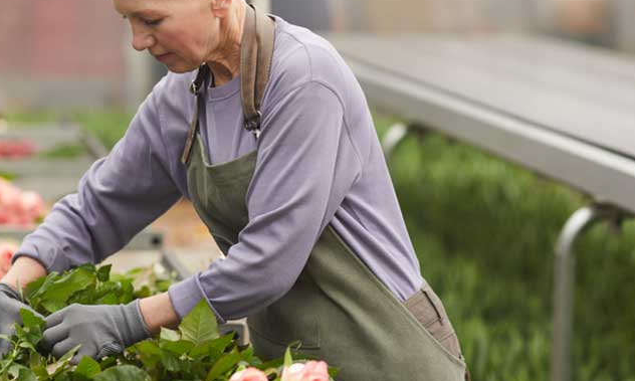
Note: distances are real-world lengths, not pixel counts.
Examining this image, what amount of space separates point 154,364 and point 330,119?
392 mm

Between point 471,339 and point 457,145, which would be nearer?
point 471,339

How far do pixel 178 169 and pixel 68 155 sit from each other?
9.10 ft

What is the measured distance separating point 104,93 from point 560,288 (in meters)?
7.00

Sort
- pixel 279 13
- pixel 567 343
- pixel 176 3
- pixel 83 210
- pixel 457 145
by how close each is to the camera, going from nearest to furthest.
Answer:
pixel 176 3 < pixel 83 210 < pixel 567 343 < pixel 457 145 < pixel 279 13

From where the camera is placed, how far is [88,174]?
2.21m

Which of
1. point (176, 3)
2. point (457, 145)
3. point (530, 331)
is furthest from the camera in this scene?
point (457, 145)

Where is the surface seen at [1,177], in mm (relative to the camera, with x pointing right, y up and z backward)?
(-846, 35, -3797)

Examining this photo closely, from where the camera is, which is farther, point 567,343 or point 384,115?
point 384,115

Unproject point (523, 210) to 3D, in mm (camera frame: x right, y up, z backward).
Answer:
(994, -97, -6923)

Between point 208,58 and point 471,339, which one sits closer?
point 208,58

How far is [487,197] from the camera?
23.9 feet

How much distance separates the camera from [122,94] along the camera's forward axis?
34.0ft

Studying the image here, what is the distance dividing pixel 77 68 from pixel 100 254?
819cm

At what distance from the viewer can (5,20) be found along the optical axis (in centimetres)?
999

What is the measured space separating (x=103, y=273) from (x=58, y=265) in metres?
0.10

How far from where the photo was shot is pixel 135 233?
2.24 meters

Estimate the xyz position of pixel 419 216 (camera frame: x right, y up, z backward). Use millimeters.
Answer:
(514, -132, -7235)

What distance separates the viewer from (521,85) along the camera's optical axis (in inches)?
225

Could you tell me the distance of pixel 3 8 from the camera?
9955 mm

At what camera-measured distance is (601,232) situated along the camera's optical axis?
628 cm

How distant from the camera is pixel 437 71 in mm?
6258

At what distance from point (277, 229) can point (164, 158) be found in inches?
13.2
